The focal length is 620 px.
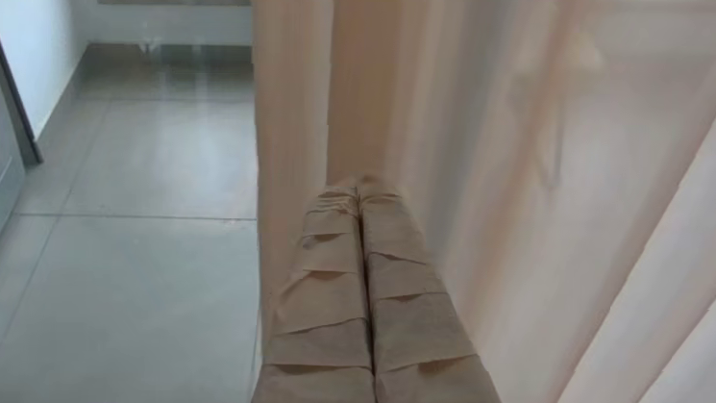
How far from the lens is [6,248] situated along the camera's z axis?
58.48 inches

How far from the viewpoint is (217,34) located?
6.673 ft

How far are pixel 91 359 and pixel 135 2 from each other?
118.2 cm

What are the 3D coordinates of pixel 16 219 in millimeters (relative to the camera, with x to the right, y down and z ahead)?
(-891, 47, 1552)

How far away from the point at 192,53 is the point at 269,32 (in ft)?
5.934

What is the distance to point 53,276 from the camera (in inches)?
56.83

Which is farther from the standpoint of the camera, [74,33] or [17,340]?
[74,33]

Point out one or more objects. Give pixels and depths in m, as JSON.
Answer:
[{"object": "tiled balcony floor", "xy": [140, 282], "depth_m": 1.460}]

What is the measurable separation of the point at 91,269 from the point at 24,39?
66.4 cm

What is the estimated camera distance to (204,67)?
2.046m

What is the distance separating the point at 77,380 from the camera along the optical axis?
4.162 ft

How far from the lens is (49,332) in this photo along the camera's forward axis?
52.70 inches

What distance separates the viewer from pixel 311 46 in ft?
1.246

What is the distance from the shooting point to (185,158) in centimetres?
176.3

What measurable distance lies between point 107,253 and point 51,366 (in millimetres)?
325

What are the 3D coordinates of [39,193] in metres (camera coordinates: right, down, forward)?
(-0.863, -0.022, 1.621)
